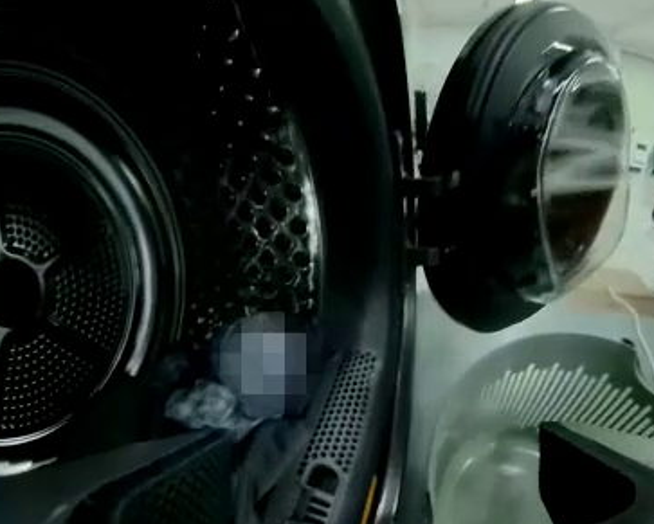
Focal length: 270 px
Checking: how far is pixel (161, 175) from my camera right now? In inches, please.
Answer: 18.1 inches or so.
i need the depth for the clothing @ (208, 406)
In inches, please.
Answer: 12.1 inches or so.
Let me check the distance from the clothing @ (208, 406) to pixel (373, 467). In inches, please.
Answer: Roughly 8.5 inches in a straight line.
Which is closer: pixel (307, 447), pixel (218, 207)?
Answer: pixel (307, 447)
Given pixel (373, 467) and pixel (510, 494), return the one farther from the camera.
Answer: Pixel (510, 494) is further.
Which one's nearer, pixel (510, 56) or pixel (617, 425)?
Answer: Closer: pixel (510, 56)
